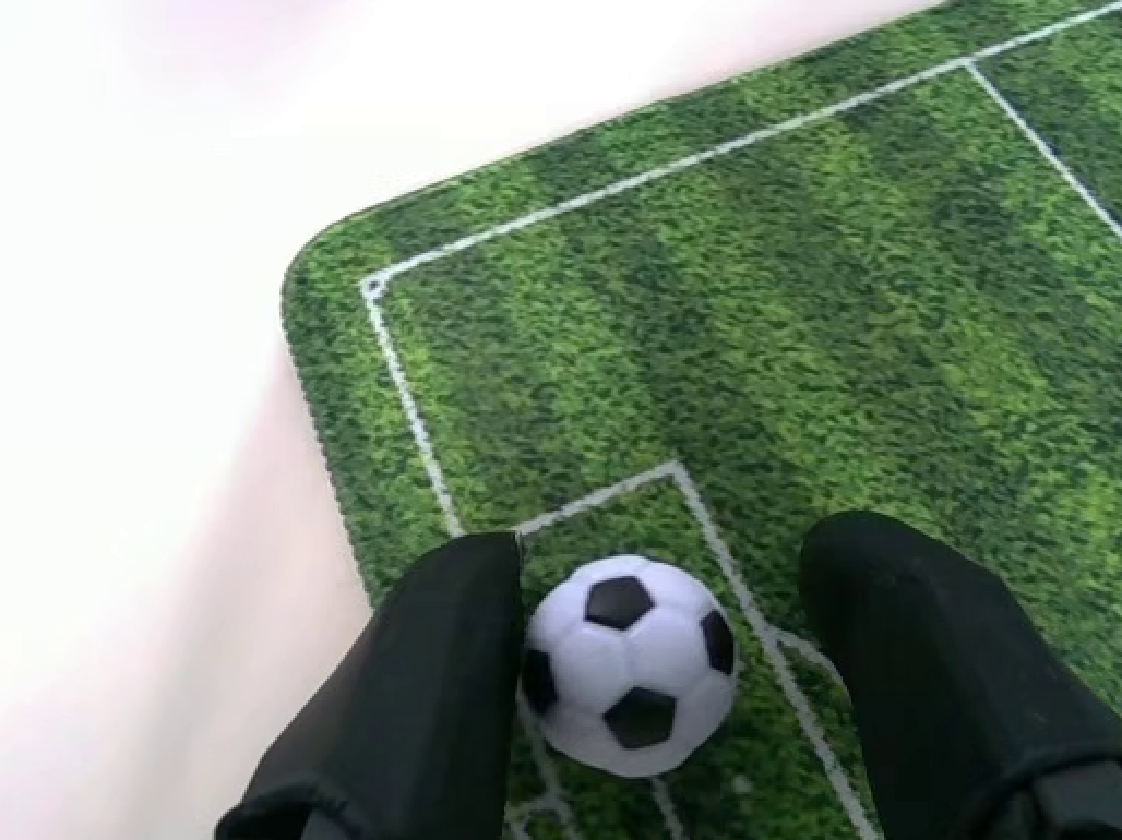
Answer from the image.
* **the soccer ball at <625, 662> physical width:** 2 centimeters
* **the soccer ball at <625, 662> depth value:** 8 centimeters
